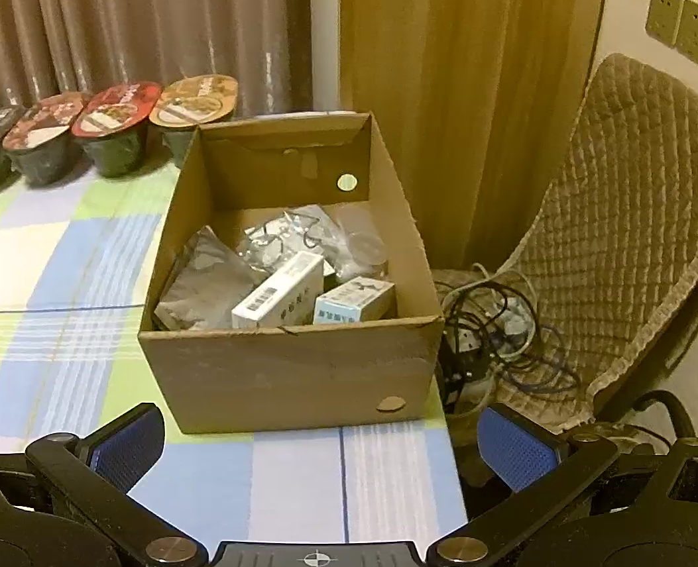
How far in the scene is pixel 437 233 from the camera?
1.114 m

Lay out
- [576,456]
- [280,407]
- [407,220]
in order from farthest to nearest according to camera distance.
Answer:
1. [407,220]
2. [280,407]
3. [576,456]

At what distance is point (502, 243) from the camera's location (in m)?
1.155

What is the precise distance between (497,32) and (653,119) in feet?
1.065

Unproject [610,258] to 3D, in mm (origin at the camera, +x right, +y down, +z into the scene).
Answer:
(439, -42, 751)

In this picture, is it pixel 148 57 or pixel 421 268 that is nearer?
pixel 421 268

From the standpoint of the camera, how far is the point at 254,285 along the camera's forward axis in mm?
458

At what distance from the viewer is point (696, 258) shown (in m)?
0.549

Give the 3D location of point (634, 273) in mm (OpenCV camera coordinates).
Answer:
(445, -16, 685)

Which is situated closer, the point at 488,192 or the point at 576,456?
the point at 576,456

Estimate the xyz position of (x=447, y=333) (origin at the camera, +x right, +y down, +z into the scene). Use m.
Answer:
(0.177, 0.089, 0.876)

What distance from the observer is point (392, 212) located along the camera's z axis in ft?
1.629

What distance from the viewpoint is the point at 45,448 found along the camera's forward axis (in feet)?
0.251

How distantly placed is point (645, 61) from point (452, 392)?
0.667 metres

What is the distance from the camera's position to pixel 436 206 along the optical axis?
1060 millimetres

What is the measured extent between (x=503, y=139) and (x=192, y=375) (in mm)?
826

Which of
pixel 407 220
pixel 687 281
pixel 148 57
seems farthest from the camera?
pixel 148 57

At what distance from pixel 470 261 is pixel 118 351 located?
2.921 ft

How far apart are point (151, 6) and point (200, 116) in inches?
43.95

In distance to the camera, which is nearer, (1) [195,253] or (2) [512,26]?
(1) [195,253]

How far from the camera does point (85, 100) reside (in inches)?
29.21

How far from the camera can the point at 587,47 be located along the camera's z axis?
2.685 feet

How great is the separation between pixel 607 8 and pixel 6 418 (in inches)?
44.13
